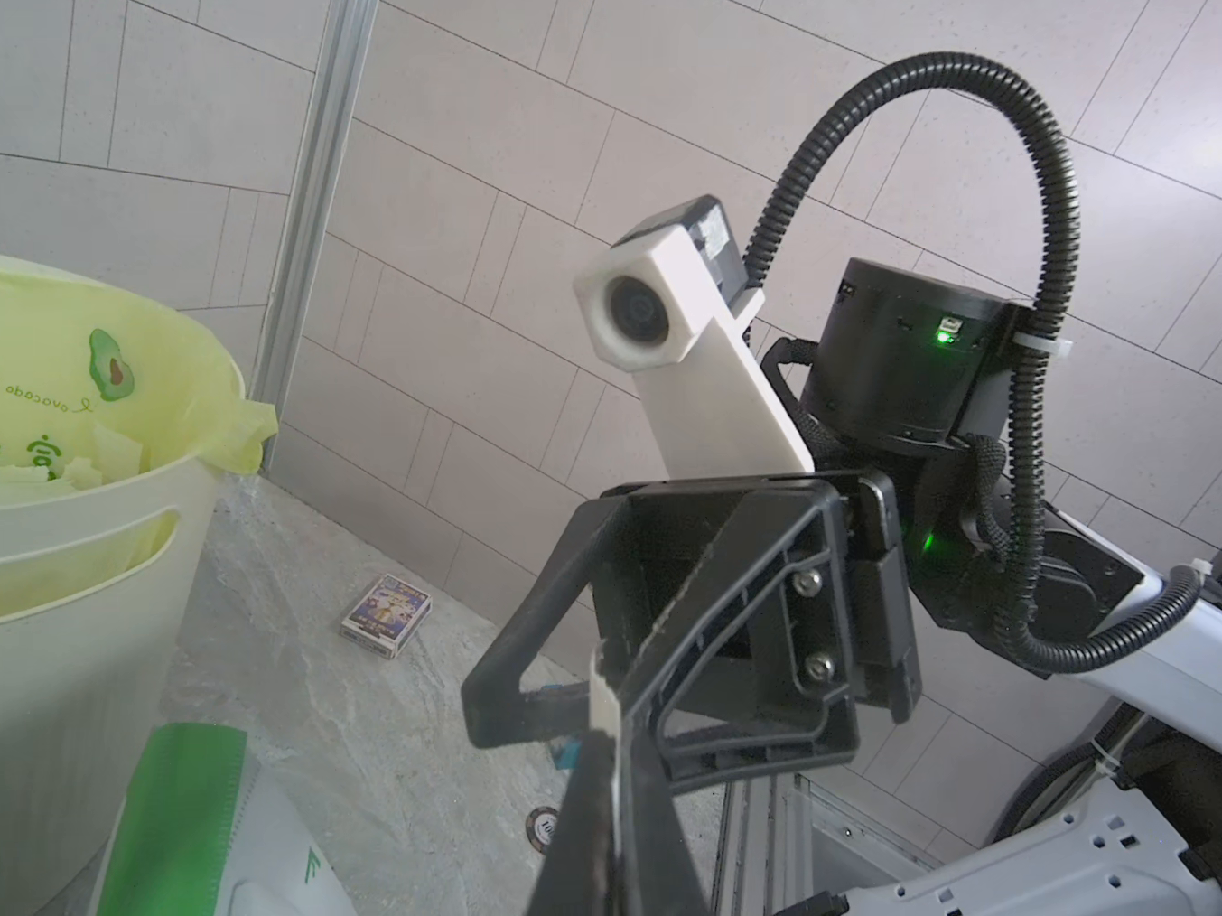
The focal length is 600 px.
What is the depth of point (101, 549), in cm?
26.8
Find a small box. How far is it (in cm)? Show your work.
Pixel: (390, 609)
Endpoints: (364, 645), (408, 583)
Apparent span = sqrt((408 - 364)^2 + (645 - 583)^2) = 76 px
Physical span ≈ 8.1 cm
Distance = focal length * physical span / apparent span = 600 * 8.1 / 76 = 63.9 cm
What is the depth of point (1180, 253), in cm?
51.2
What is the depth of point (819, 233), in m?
0.588
